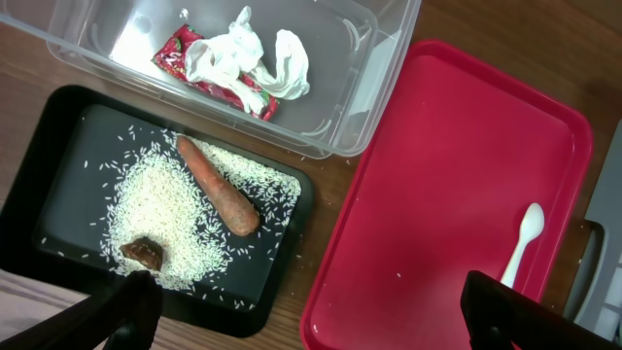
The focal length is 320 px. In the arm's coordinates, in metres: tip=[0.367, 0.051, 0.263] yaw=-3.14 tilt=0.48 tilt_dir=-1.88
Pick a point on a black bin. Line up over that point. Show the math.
Black bin: at (63, 160)
Spot straight below the gripper: (273, 205)
Gap right in the image ≈ -0.218 m
Gap up in the image ≈ 0.046 m
Image right, in the arm's axes = (cos(yaw), sin(yaw)) = (cos(-3.14), sin(-3.14)) = (-1.000, -0.002)
Image up, in the arm's axes = (-sin(yaw), cos(yaw)) = (0.002, -1.000)
Move = gap right × image right + gap up × image up = -0.218 × (-1.000, -0.002) + 0.046 × (0.002, -1.000) = (0.218, -0.046) m
Target = tip + move = (0.367, 0.051) + (0.218, -0.046) = (0.585, 0.005) m
Distance to move = √(0.218² + (-0.046)²) = 0.223 m
Already lined up (within 0.02 m)? 0.223 ≥ 0.02, so no
